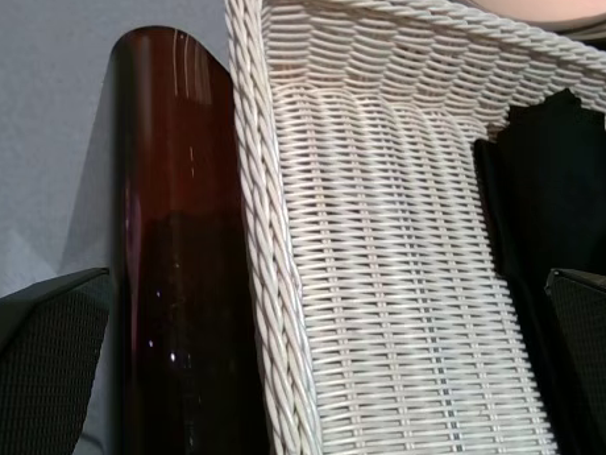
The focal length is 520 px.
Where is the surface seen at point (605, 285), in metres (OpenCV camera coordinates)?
(0.051, 0.010, 0.089)

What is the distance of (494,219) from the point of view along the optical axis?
314mm

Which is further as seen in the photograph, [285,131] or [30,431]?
[285,131]

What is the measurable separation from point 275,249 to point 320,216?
8.7cm

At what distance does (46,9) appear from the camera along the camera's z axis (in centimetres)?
69.4

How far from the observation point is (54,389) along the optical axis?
0.270 feet

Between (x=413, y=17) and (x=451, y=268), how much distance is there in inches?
5.53

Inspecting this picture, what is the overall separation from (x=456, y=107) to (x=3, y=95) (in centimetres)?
55.0

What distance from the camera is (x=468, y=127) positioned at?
13.88 inches

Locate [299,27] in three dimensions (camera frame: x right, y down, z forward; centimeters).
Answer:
(-0.2, -10.7, 27.7)

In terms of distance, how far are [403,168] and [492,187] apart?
0.058 meters

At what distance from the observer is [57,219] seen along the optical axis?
1.880ft

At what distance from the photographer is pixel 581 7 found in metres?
0.414

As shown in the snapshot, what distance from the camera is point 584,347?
0.305 ft

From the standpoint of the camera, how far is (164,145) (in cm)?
24.6

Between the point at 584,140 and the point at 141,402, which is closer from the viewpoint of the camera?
the point at 141,402

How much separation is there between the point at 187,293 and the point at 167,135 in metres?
0.082

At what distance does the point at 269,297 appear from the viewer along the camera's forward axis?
180 millimetres

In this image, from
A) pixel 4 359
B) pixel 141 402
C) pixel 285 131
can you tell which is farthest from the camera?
pixel 285 131

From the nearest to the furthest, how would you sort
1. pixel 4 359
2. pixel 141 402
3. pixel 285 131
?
pixel 4 359 < pixel 141 402 < pixel 285 131

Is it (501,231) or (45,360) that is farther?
(501,231)

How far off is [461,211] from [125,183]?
195 millimetres

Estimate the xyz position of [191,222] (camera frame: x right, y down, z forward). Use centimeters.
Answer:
(-5.1, -0.2, 23.2)
